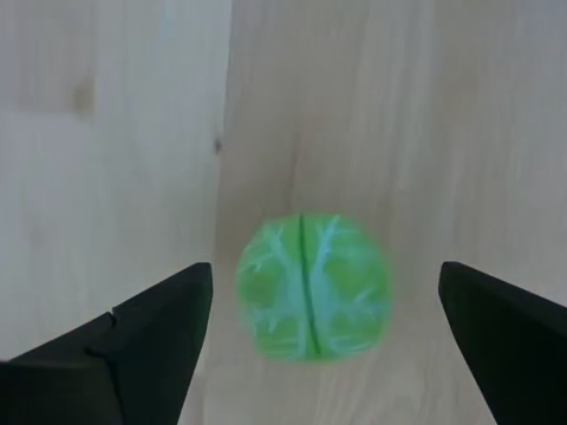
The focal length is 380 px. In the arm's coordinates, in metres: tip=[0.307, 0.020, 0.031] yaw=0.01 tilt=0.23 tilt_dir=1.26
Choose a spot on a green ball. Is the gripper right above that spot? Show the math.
Green ball: pixel (313, 276)
Going straight down, the gripper lands at: (325, 274)
Offset right in the picture: about -0.003 m
Offset up in the picture: about 0.000 m
Picture right, in the arm's axes = (cos(yaw), sin(yaw)) = (cos(0.01), sin(0.01)) = (1.000, 0.010)
Picture up, in the arm's axes = (-sin(yaw), cos(yaw)) = (-0.010, 1.000)
Move = offset right * picture right + offset up * picture up = -0.003 * (1.000, 0.010) + 0.000 * (-0.010, 1.000) = (-0.003, 0.000) m
Goal = tip + move = (0.307, 0.020) + (-0.003, 0.000) = (0.304, 0.020) m
Length of the move = sqrt((-0.003)^2 + 0.000^2) = 0.003 m
Lined up (within 0.02 m)? 0.003 < 0.02, so yes
